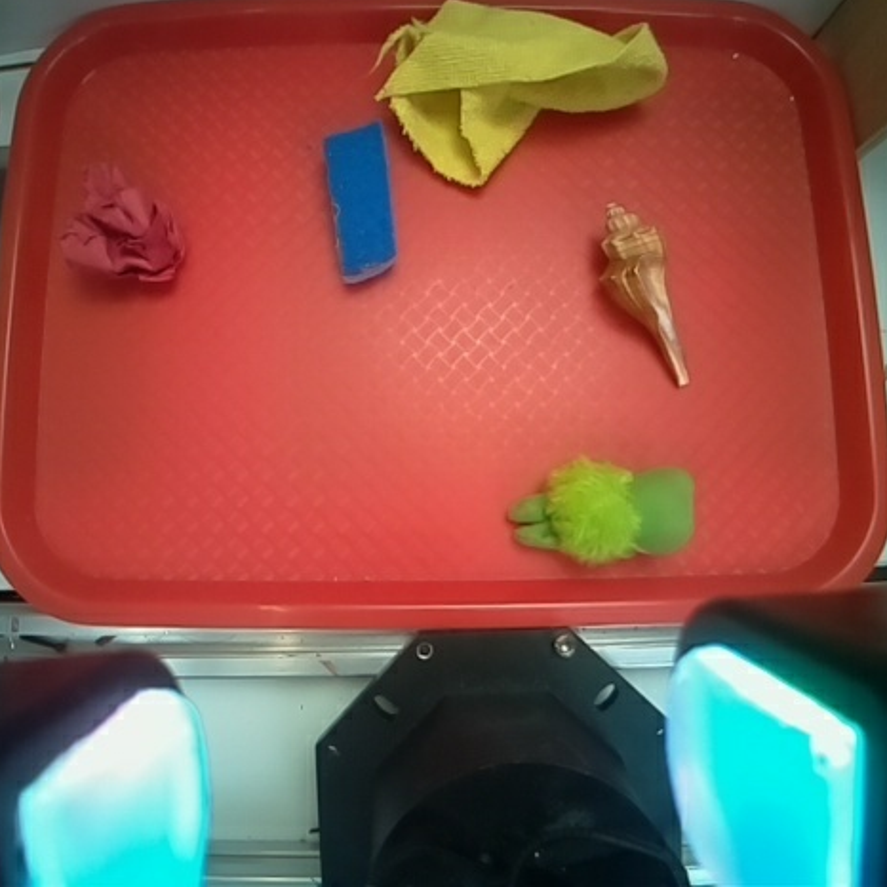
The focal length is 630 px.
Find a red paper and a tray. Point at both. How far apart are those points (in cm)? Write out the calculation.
Red paper: pixel (118, 231), depth ≈ 25.6 cm
Tray: pixel (16, 452), depth ≈ 27.2 cm
Difference in the image plane ≈ 10.8 cm
Depth difference = 27.2 − 25.6 = 1.6 cm
Total distance = √(difference in the image plane² + depth difference²) = √(10.8² + 1.6²) = 10.9 cm
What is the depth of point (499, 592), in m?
0.269
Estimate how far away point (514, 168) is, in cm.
29.1
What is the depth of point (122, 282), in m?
0.287
